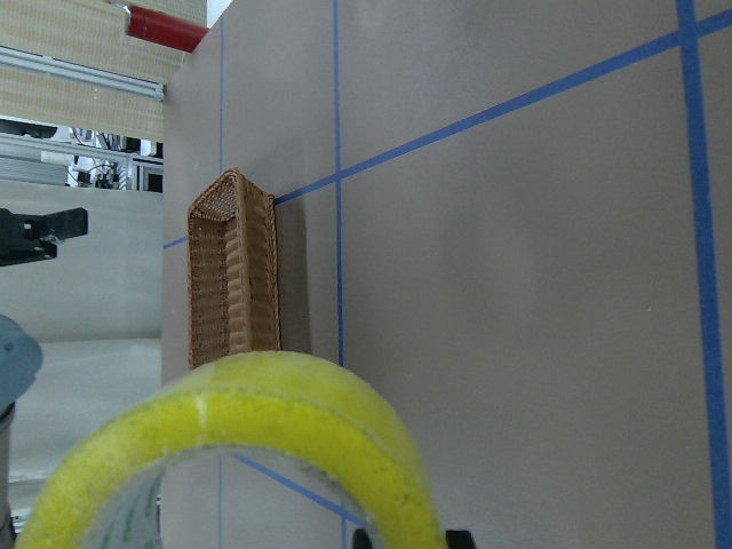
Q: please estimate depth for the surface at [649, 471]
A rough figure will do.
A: ~330 mm
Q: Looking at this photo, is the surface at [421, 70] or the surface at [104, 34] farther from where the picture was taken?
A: the surface at [104, 34]
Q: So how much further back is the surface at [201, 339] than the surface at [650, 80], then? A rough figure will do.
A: ~529 mm
